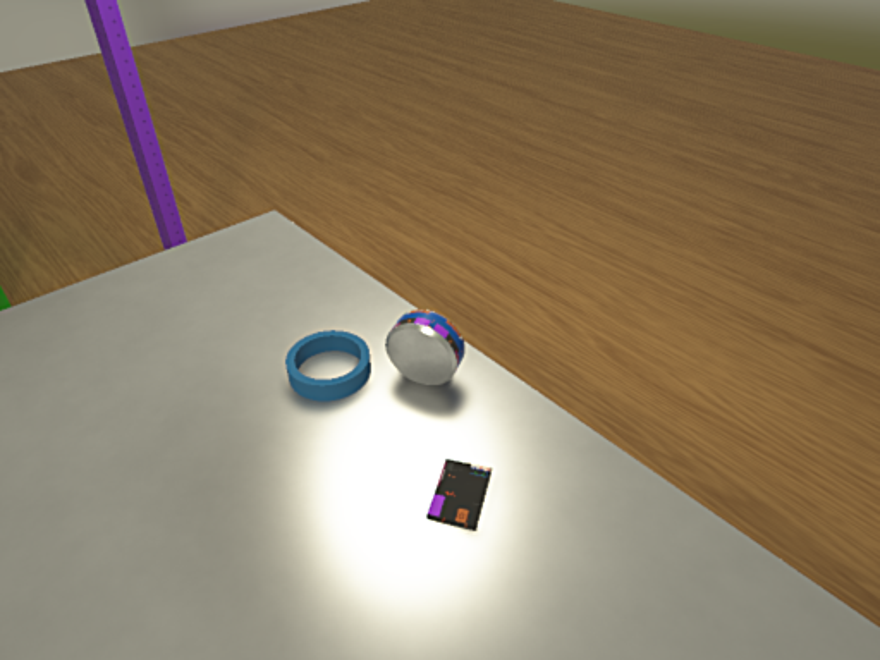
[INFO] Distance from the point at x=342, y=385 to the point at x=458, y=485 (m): 0.177
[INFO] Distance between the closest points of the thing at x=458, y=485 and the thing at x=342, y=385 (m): 0.142
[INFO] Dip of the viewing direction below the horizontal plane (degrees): 39
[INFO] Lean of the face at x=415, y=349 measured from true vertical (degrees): 0
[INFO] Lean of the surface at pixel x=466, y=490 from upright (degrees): 90
